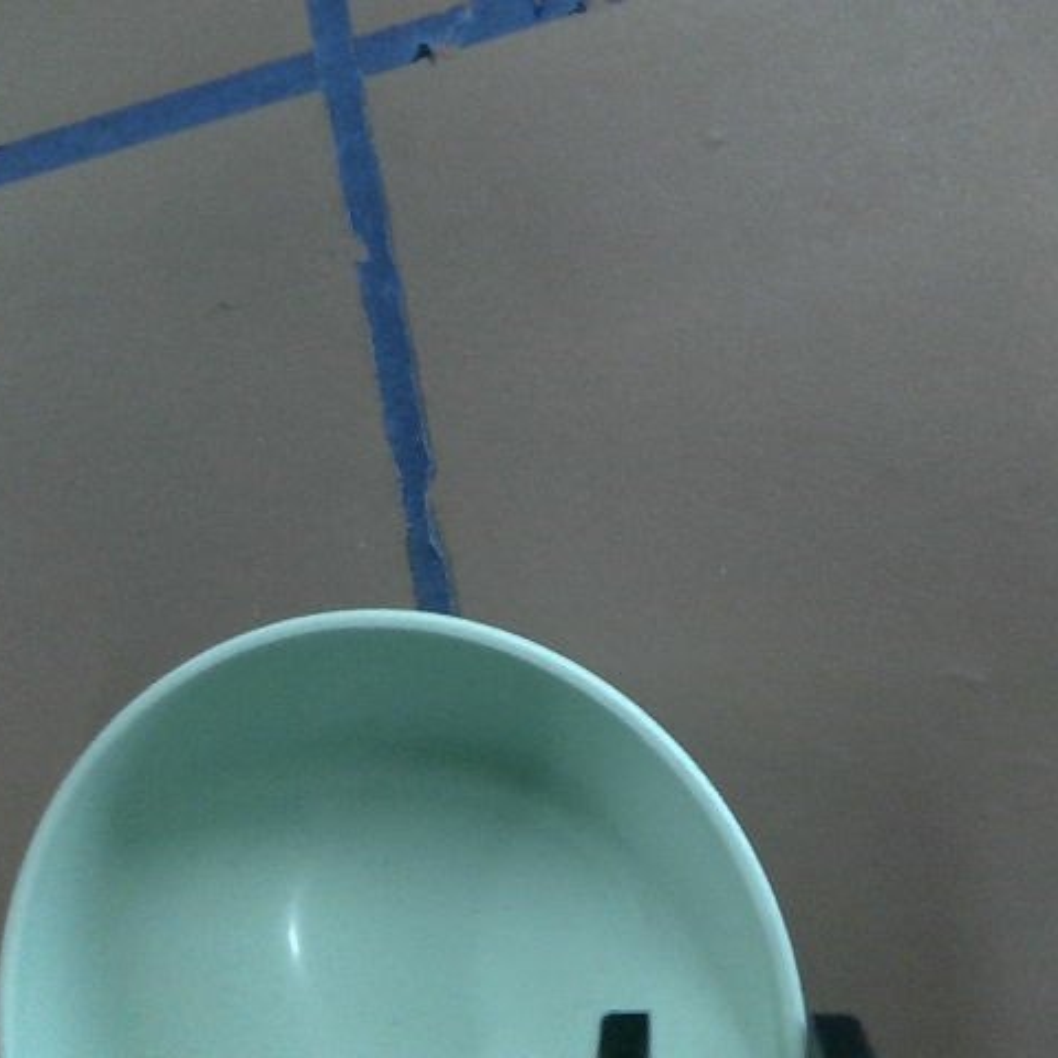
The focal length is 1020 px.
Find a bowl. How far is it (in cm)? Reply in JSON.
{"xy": [371, 832], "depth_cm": 20.7}
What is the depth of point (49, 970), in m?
0.18
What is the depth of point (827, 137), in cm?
21.7
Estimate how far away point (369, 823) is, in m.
0.21
